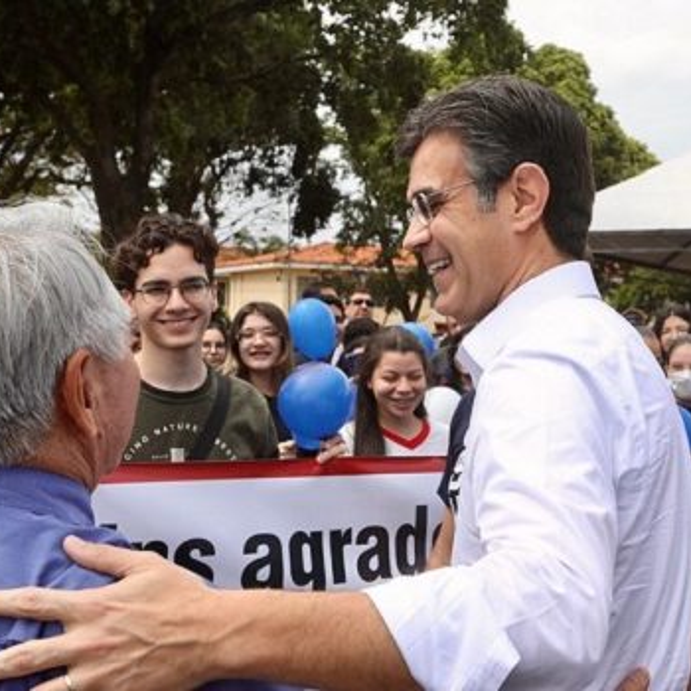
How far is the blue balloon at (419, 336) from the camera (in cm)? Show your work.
Edges: (404, 322), (433, 355)
Real size ≈ 27.6 cm
Size in the image = sqrt((433 - 404)^2 + (355 - 322)^2) = 44 px
Focal length ≈ 1260 px
Depth = focal length * real size / size in the image = 1260 * 27.6 / 44 = 790.4 cm
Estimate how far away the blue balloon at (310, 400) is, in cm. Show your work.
Edges: (315, 362), (315, 450)
Real size ≈ 30.2 cm
Size in the image = 450 - 362 = 88 px
Depth = focal length * real size / size in the image = 1260 * 30.2 / 88 = 432.4 cm
